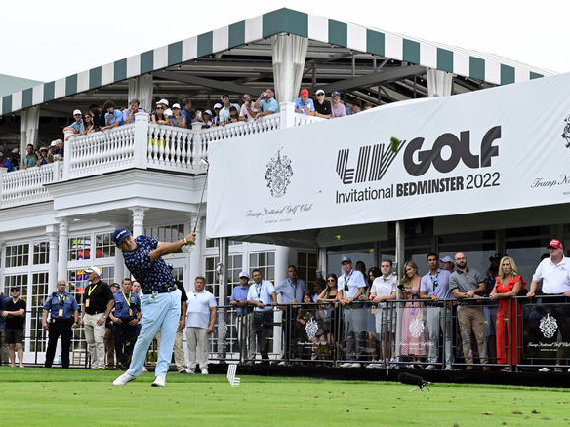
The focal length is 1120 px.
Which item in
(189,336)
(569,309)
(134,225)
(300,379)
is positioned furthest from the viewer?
(134,225)

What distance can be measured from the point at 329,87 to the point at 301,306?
9857 mm

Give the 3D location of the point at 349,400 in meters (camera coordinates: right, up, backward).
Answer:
(0.58, -1.68, -10.03)

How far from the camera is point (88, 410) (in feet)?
26.1

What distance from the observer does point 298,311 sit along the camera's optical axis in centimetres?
1735

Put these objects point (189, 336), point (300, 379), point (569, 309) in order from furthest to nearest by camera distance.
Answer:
point (189, 336), point (300, 379), point (569, 309)

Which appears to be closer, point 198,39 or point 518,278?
point 518,278

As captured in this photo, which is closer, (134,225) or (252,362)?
(252,362)

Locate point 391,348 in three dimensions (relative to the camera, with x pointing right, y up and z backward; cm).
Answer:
(150, -189, -1568)

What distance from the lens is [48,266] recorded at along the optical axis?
28989 millimetres

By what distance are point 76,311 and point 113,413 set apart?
14.7 m

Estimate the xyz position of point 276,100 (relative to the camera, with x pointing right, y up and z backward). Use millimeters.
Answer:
(-168, 2282, -22640)

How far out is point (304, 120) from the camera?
21473mm

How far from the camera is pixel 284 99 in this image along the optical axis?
73.3ft

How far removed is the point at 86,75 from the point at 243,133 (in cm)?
660

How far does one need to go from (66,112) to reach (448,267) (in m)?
17.5

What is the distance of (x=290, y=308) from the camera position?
1747 cm

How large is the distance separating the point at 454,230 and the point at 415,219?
1.85 meters

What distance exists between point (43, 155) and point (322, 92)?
8.99m

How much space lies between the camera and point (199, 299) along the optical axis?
1914cm

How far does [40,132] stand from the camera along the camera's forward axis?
111ft

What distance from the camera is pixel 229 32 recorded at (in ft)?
74.5

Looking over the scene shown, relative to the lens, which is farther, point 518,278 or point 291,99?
point 291,99
